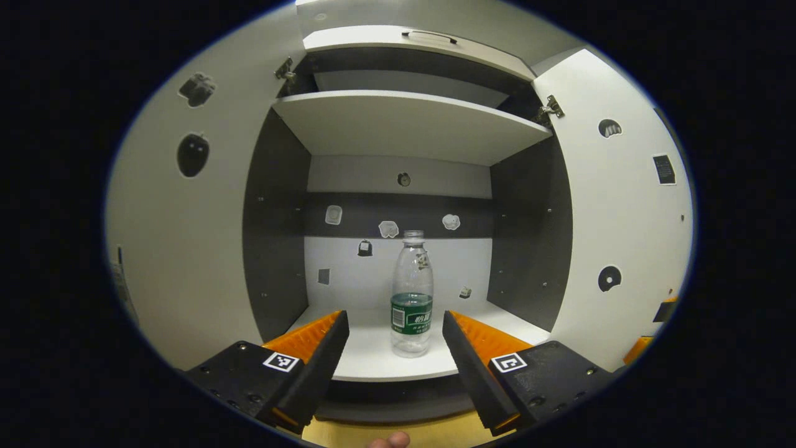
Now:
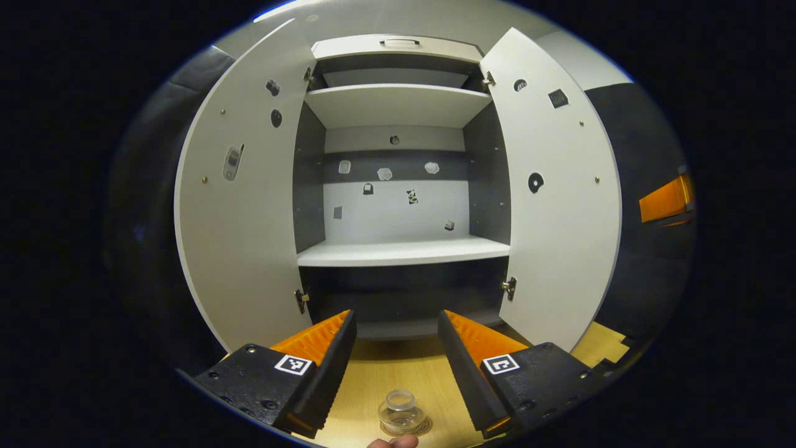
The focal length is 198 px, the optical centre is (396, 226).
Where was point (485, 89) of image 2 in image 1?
[541, 119]
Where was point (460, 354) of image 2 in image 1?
on the gripper
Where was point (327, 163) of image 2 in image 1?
[310, 207]
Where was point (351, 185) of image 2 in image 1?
[342, 241]
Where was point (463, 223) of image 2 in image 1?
[481, 288]
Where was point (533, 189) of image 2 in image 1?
[604, 286]
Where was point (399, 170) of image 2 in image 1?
[408, 223]
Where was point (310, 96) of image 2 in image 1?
[287, 104]
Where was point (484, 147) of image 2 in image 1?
[524, 197]
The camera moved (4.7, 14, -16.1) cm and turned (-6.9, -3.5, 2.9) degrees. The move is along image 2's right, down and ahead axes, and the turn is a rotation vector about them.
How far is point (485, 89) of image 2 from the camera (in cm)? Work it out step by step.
Same point in image 1: (541, 119)
Lens distortion: too large to triangulate
Depth by eye ≈ 38.2 cm
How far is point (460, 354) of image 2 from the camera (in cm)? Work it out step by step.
Same point in image 1: it moves with the camera, so can't triangulate
Depth by eye ≈ 8.1 cm
